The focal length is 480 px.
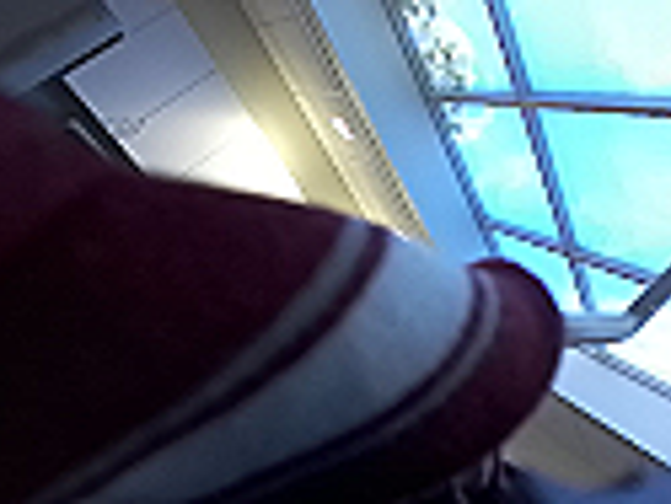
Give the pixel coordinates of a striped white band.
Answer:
[362,340]

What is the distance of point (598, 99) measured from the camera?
195.8cm

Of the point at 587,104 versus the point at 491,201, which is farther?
the point at 491,201

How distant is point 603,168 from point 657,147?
0.839ft

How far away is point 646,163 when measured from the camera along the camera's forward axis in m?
1.961

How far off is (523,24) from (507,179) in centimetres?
82.0

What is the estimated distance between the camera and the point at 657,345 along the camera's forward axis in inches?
96.36

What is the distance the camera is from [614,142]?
2014 millimetres

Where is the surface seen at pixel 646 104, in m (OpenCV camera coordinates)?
(1.212, -0.575, 1.821)

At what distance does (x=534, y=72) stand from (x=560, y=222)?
786 mm

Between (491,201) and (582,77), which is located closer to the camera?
(582,77)

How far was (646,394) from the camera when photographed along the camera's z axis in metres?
2.573

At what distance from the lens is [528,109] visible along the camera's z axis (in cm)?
223.6

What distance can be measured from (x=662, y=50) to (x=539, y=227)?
3.640 ft

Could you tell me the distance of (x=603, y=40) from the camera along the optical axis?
1.826 meters

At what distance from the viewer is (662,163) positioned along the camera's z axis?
190.9 cm

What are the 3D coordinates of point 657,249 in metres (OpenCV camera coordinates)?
(1.489, -0.013, 2.144)
